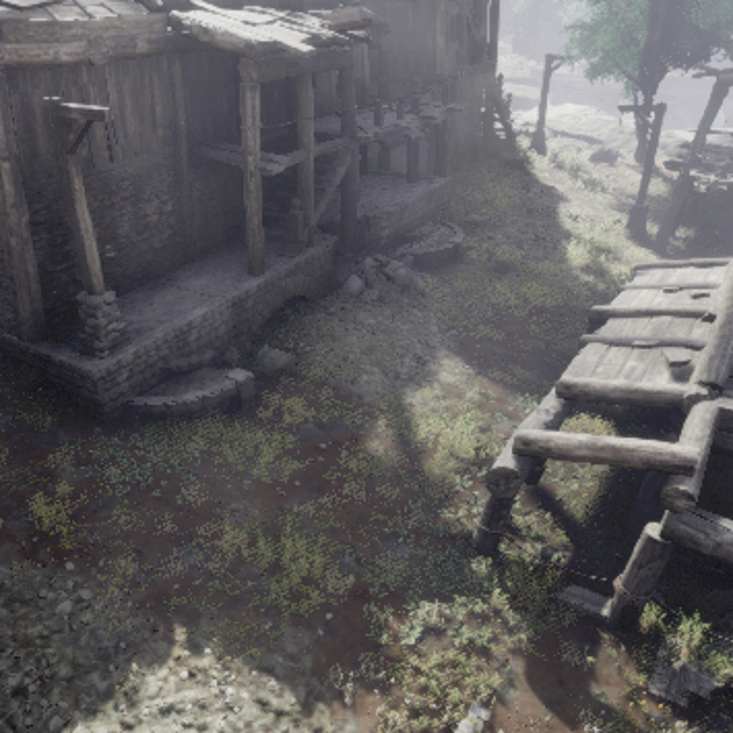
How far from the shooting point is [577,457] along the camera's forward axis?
34.2ft

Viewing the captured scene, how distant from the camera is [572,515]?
12.9 metres

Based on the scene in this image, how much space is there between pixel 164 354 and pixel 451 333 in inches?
316

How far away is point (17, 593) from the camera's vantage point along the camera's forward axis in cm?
930

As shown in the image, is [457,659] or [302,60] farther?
[302,60]

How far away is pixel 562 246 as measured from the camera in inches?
972

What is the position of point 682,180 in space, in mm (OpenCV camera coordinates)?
(10930, -6552, 24679)

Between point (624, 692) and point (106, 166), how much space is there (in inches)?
534

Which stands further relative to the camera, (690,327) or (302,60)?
(302,60)

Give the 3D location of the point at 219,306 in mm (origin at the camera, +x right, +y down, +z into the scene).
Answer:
(-3379, -1366, 14713)

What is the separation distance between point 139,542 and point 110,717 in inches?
114

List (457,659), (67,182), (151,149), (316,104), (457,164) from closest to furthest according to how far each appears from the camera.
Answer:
1. (457,659)
2. (67,182)
3. (151,149)
4. (316,104)
5. (457,164)

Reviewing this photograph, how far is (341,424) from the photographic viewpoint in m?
14.2

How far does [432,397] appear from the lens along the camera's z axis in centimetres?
1566

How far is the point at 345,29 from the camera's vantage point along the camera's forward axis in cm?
1657

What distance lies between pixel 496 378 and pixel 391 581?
288 inches

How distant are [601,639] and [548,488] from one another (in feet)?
11.6

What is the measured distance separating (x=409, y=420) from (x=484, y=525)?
3.66 m

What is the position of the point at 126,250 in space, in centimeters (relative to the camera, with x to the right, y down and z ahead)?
(-575, -276, 1518)

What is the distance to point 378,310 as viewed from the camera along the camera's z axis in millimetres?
18511

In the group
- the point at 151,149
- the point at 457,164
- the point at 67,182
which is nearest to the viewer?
the point at 67,182

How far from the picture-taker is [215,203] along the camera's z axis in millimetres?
17640

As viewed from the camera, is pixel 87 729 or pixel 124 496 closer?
pixel 87 729
